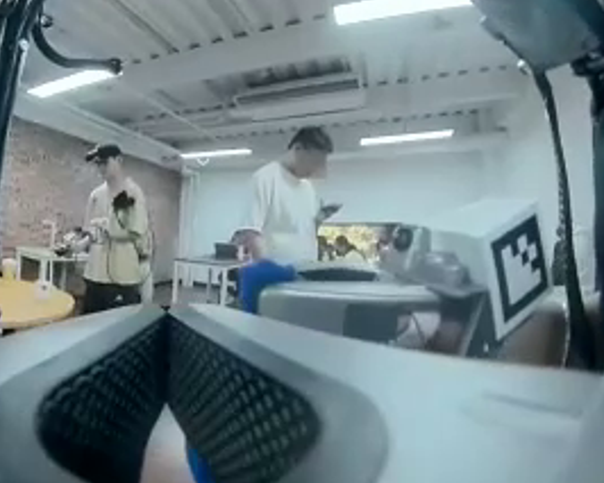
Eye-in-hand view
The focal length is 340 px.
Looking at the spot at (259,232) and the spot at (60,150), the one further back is the spot at (60,150).
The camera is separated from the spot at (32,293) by 1.49 m.
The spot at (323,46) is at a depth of 2.62 m.
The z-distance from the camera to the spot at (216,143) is 4.71 m.
